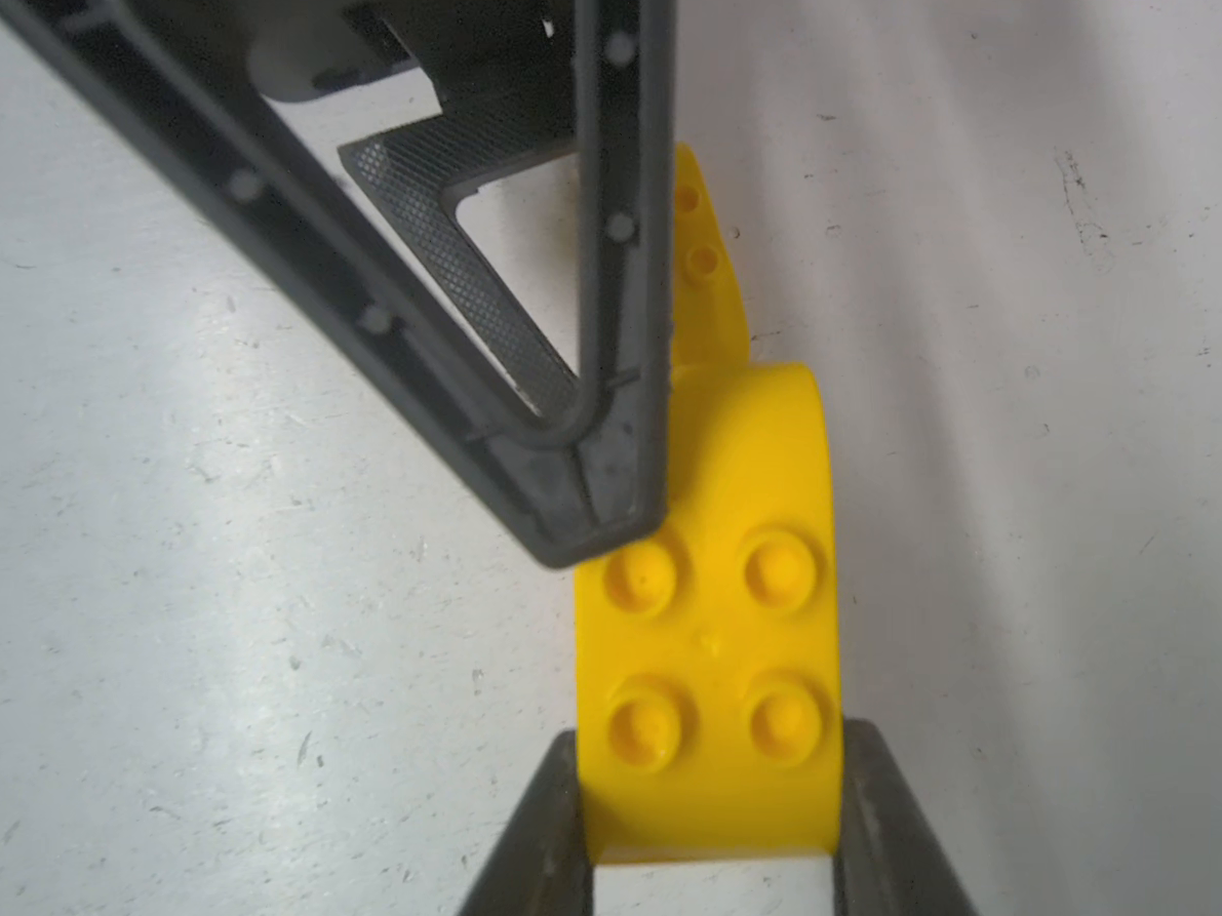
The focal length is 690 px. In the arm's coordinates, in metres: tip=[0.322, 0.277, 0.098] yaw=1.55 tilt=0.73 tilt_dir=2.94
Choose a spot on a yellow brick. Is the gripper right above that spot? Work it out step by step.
Yellow brick: pixel (707, 682)
Going straight down, the gripper lands at: (688, 756)
Offset right in the picture ≈ -0.001 m
Offset up in the picture ≈ 0.012 m
Picture right, in the arm's axes = (cos(yaw), sin(yaw)) = (cos(1.55), sin(1.55)) = (0.021, 1.000)
Picture up, in the arm's axes = (-sin(yaw), cos(yaw)) = (-1.000, 0.021)
Move = offset right × picture right + offset up × picture up = -0.001 × (0.021, 1.000) + 0.012 × (-1.000, 0.021) = (-0.012, -0.001) m
Goal = tip + move = (0.322, 0.277) + (-0.012, -0.001) = (0.310, 0.276) m
Length of the move = √((-0.012)² + (-0.001)²) = 0.012 m
Lined up (within 0.02 m)? 0.012 < 0.02, so yes
